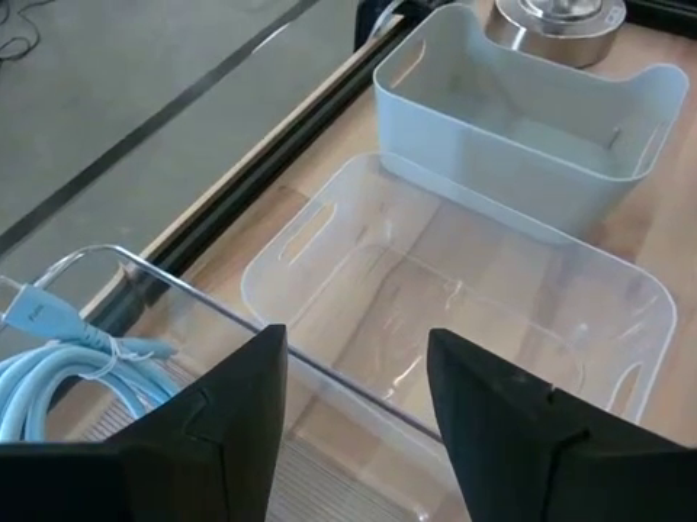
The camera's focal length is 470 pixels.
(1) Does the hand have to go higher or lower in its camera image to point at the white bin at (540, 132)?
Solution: up
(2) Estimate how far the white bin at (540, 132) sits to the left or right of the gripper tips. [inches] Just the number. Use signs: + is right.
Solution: +7.5
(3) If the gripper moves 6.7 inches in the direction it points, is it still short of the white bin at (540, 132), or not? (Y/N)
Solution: Y.
